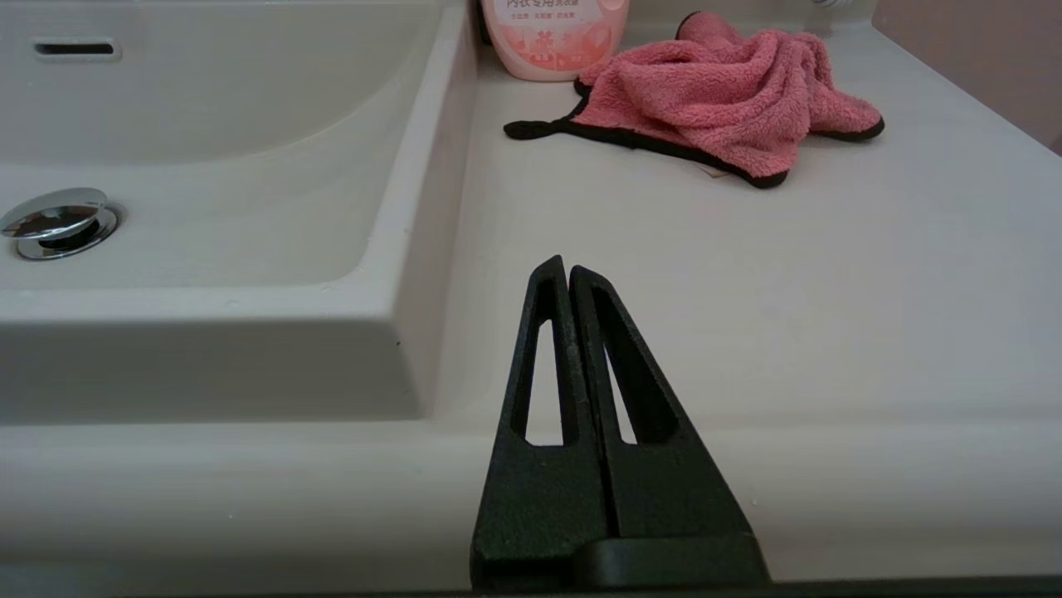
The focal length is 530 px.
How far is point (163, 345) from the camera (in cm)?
16.6
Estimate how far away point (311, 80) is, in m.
0.405
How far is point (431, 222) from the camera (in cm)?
22.5
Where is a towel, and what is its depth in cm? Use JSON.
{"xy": [721, 91], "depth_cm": 30.0}
